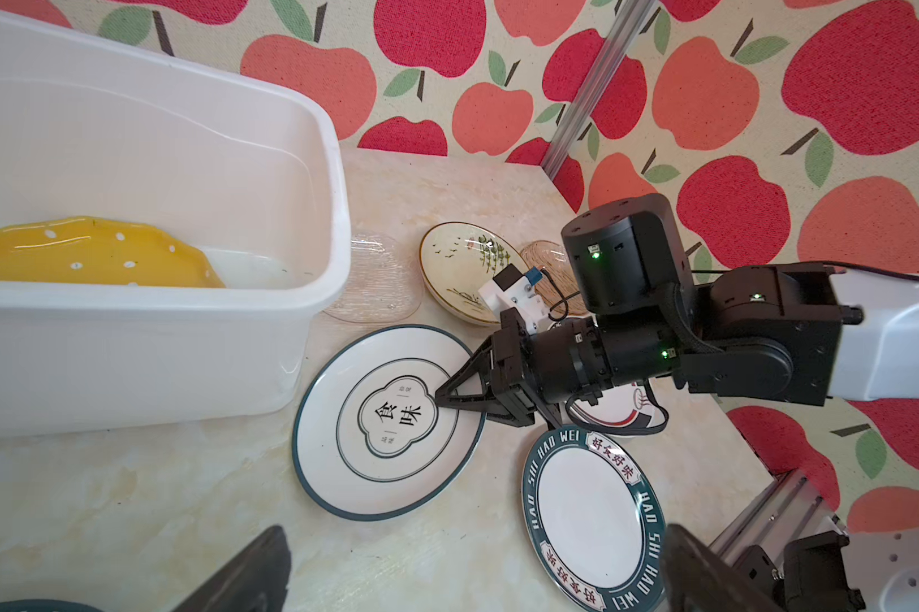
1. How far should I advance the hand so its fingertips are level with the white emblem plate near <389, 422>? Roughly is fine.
To be level with the white emblem plate near <389, 422>, the gripper must still advance 0.24 m.
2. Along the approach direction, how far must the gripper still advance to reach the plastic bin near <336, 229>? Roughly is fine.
The plastic bin near <336, 229> lies ahead of the gripper tips, along the gripper axis, by 0.20 m.
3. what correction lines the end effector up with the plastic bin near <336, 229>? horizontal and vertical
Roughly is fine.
The gripper is lined up with the plastic bin near <336, 229> once it moves 0.09 m left and 0.03 m up.
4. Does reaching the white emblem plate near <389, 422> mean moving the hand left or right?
To grasp the white emblem plate near <389, 422>, the jaws have to slide left.
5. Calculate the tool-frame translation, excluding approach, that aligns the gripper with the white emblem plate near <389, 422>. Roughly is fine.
The in-plane displacement from the gripper axis to the white emblem plate near <389, 422> amounts to 0.08 m left and 0.16 m down.
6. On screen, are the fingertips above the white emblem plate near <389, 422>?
No.
